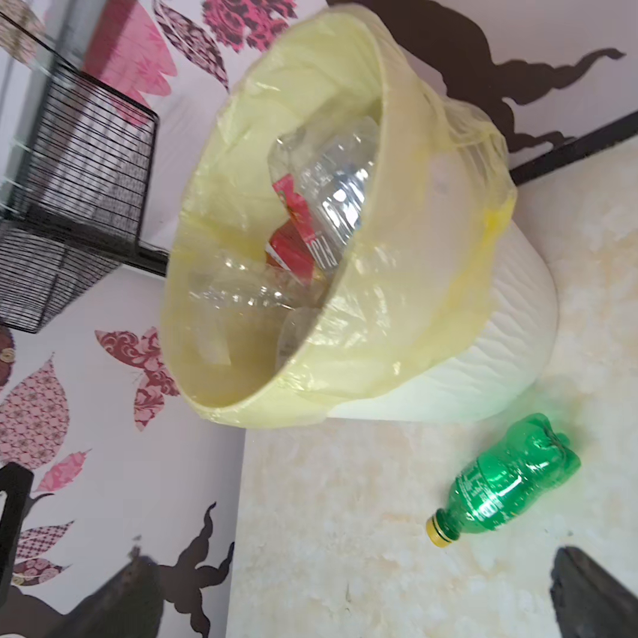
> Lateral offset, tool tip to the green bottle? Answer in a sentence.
Measured left/right from the fingertips, the green bottle sits 15.7 centimeters to the right.
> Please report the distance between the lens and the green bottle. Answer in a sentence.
From the lens, the green bottle is about 35.4 centimeters away.
